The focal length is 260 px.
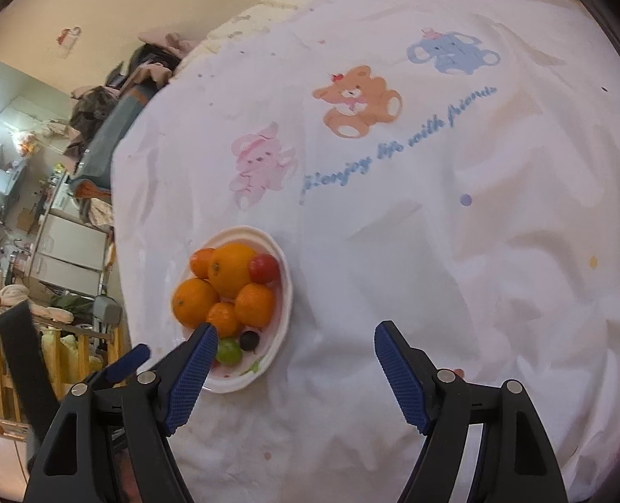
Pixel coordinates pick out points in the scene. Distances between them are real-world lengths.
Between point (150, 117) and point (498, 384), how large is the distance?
0.835 meters

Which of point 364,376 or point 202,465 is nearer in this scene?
point 364,376

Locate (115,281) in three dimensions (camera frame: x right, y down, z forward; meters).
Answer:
(-1.690, 0.251, 1.767)

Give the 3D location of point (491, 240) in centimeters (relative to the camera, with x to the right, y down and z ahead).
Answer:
(14.5, -1.0, 16.8)

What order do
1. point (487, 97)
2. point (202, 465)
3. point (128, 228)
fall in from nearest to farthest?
point (487, 97), point (202, 465), point (128, 228)

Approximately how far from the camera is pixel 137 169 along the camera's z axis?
0.457 m

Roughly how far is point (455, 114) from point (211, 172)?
36.4cm

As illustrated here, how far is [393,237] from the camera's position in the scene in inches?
8.49

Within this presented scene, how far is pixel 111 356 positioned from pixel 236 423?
1.481 metres

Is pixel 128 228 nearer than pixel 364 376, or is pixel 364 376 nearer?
pixel 364 376

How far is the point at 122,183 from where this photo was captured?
17.48 inches

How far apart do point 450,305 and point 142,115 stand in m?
0.813

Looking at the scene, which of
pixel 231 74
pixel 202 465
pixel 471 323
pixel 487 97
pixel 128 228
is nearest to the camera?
pixel 471 323

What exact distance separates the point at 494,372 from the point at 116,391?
22.0 cm

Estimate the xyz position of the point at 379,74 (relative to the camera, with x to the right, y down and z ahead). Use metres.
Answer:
(0.096, -0.237, 0.278)

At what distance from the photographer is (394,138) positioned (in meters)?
0.245

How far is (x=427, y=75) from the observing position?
0.777 ft

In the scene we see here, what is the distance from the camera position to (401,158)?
23.5 cm

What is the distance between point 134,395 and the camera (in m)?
0.058

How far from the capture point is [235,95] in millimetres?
434

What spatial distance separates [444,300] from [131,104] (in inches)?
37.06

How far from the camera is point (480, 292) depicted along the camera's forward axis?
16.0 centimetres

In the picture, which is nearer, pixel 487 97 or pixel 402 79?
pixel 487 97
